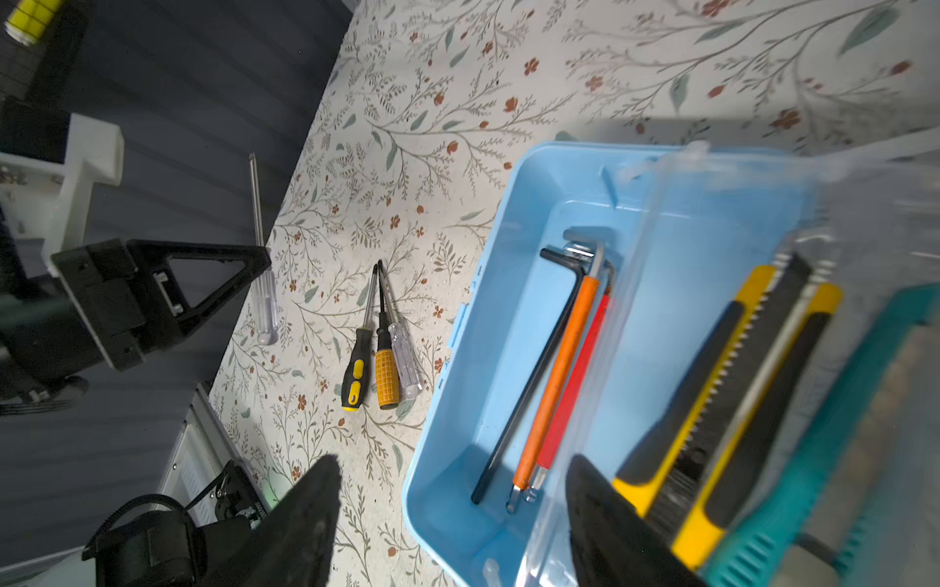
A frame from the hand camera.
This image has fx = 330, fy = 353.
<question>For 'the gripper does not have the orange-handled screwdriver seen at (589, 284) on its ___ side' to be accurate in the camera view, which word goes in the blank, right or left?</question>
<answer>left</answer>
<question>Were the two exactly the same model, which would appear bigger in this gripper's view, the black-and-yellow screwdriver seen at (357, 372) or the orange-handled screwdriver seen at (589, 284)?</question>
<answer>the orange-handled screwdriver</answer>
<question>Tap the orange-handled screwdriver seen at (589, 284) on its right side, camera view. Does the orange-handled screwdriver seen at (589, 284) end up closer or farther, relative to the black-and-yellow screwdriver seen at (357, 372)?</question>
<answer>closer</answer>
